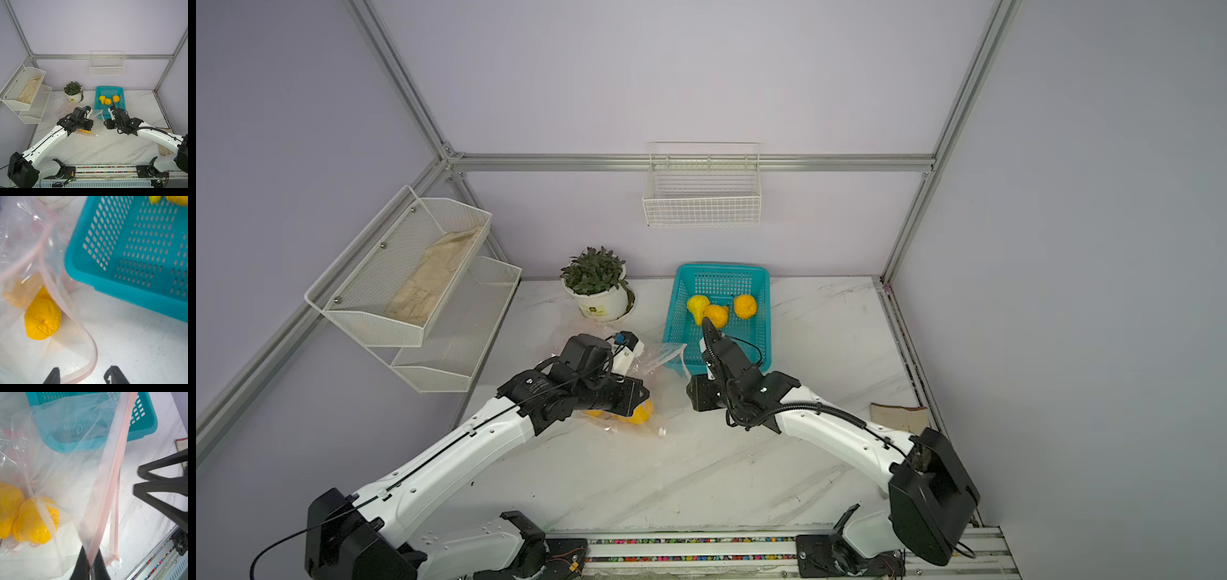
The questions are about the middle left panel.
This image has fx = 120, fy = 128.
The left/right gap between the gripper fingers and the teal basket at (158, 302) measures 7.2 cm right.
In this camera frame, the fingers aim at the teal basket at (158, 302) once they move up.
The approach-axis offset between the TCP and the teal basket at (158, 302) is 4.7 cm.
